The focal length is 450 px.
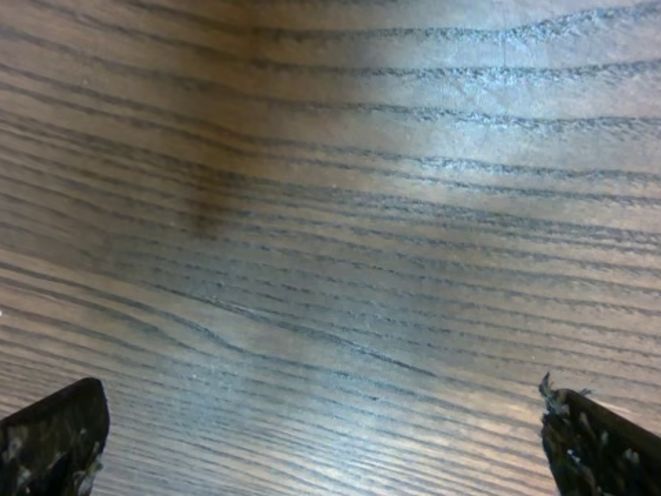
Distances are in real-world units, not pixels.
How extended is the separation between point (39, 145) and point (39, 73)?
0.061ft

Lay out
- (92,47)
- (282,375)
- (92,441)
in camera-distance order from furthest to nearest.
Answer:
1. (282,375)
2. (92,47)
3. (92,441)

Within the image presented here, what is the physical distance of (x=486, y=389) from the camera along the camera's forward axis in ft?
0.467

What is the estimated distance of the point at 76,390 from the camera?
8.4cm

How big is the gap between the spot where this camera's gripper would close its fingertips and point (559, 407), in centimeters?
4.8

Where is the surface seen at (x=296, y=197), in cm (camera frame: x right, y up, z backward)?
(-0.9, 1.4, -12.3)

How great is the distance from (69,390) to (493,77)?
0.380ft

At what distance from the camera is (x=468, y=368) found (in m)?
0.140

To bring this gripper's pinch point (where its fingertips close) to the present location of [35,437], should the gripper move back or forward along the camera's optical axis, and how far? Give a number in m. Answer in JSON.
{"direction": "back", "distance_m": 0.023}

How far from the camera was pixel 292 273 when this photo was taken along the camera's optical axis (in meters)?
0.131

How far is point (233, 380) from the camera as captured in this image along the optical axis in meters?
0.145

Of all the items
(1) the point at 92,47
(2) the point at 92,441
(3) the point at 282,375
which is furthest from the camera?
(3) the point at 282,375

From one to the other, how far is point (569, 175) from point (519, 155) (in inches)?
0.58

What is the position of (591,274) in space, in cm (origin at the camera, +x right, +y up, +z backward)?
(7.5, -0.8, -12.7)

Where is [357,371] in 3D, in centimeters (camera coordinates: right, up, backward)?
(0.8, -3.9, -14.2)

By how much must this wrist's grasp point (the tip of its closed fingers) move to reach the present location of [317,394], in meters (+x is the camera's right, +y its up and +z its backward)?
(-0.004, -0.014, -0.050)

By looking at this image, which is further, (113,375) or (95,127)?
(113,375)

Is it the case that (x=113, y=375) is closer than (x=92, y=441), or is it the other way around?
(x=92, y=441)

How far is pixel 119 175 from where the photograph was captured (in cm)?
12.2

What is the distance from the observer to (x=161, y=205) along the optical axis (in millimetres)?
125

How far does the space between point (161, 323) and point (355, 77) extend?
92 millimetres

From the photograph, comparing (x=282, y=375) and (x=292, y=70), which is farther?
(x=282, y=375)

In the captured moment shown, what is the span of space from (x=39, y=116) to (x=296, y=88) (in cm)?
6.9

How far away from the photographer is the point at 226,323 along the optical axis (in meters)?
0.137

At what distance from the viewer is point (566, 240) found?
124 mm

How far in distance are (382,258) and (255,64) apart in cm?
6.1

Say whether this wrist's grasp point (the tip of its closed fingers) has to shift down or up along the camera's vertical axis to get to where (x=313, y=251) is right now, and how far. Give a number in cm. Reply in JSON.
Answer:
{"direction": "up", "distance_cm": 3.3}
